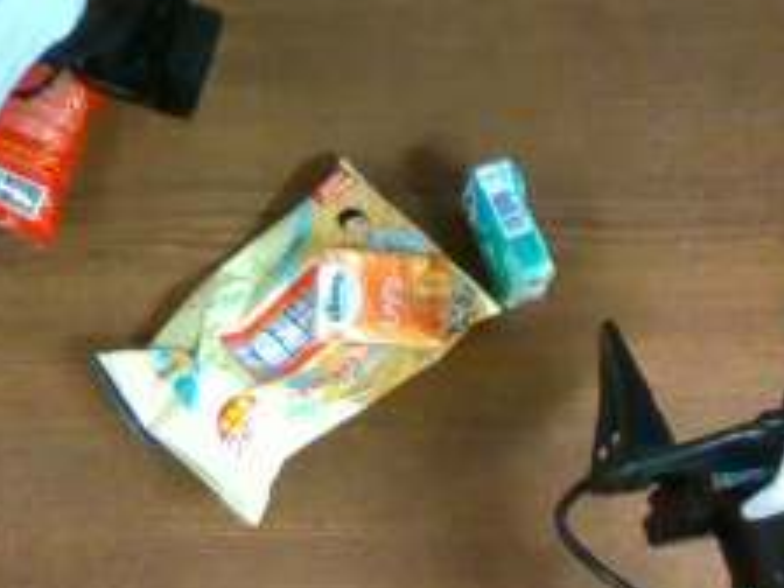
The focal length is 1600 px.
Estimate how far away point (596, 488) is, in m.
0.744
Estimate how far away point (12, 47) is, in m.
0.639
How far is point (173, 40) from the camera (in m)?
0.865
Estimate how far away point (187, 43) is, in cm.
88.6
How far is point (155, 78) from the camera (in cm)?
86.1
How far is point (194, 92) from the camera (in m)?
0.880
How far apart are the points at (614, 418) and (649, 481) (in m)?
0.042
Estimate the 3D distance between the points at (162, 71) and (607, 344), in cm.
27.4
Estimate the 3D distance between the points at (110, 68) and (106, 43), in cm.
3.2
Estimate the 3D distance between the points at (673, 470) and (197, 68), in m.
0.333
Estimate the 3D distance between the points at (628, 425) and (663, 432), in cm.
1.5
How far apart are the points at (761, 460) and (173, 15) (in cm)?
37.5
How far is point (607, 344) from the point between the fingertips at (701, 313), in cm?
5.3
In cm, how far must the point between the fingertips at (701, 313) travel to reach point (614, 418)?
6.9
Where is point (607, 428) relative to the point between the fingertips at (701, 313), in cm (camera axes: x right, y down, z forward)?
-5.0, 5.3, -1.7
